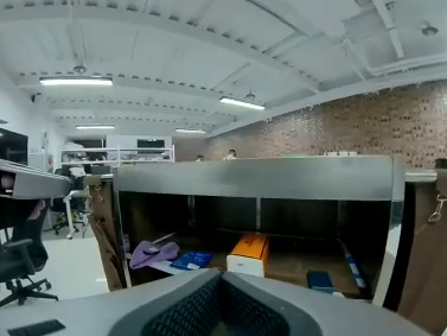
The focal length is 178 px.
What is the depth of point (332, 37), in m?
1.548
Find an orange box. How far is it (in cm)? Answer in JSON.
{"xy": [251, 253], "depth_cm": 43.9}
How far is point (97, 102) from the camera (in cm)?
369.2
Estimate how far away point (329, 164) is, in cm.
29.6
